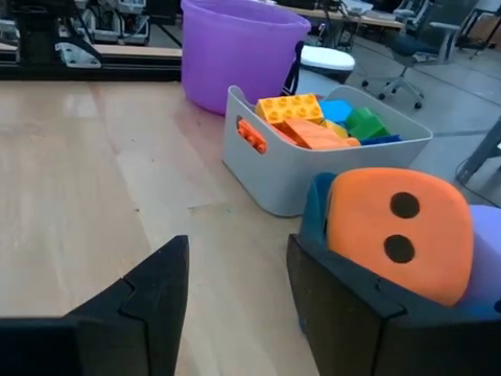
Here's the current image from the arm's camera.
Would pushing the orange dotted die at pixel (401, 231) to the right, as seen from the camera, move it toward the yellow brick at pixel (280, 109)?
No.

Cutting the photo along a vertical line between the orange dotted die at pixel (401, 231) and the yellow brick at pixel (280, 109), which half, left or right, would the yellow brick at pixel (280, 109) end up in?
Left.

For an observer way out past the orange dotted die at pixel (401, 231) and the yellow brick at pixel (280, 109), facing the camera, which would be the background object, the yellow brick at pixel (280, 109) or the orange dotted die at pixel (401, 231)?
The orange dotted die.

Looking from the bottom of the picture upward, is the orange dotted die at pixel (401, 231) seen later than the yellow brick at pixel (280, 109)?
No.

